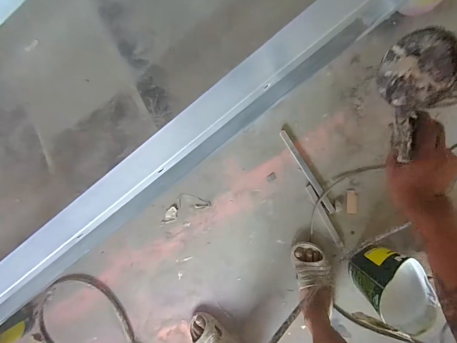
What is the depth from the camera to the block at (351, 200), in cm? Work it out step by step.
Opposite edges: (352, 190), (352, 213)
Real span parallel to the image plane: about 7.9 cm
Apparent span = 213 - 190 = 23 px
Focal length: about 260 px
Depth = focal length * real span / apparent span = 260 * 7.9 / 23 = 89.3 cm
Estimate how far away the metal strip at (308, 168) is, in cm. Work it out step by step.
Opposite edges: (281, 129), (333, 213)
Real span parallel to the image plane: about 32.4 cm
Apparent span = sqrt((333 - 281)^2 + (213 - 129)^2) = 99 px
Depth = focal length * real span / apparent span = 260 * 32.4 / 99 = 85.1 cm
